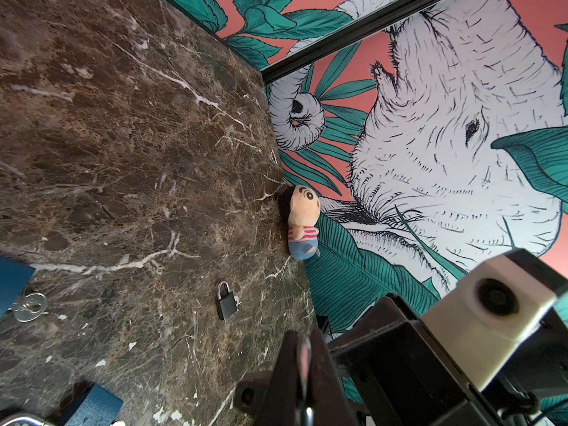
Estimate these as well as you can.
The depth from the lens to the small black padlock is 368 mm.
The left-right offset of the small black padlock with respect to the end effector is 111 mm to the left.
